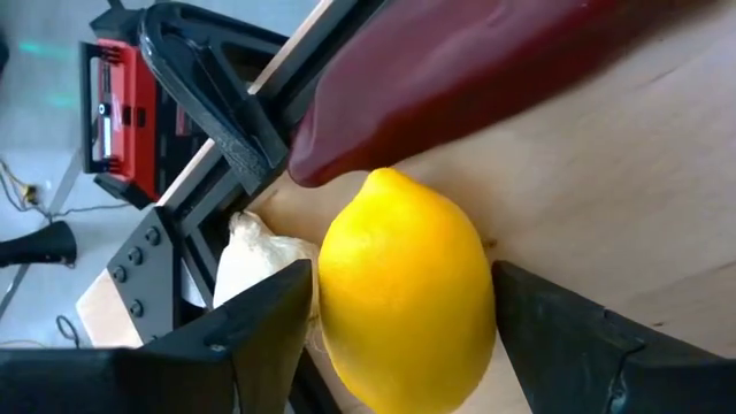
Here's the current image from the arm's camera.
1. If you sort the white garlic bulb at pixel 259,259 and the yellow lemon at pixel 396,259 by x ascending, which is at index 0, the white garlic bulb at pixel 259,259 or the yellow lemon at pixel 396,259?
the white garlic bulb
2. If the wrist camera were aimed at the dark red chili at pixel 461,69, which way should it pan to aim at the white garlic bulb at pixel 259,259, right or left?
left
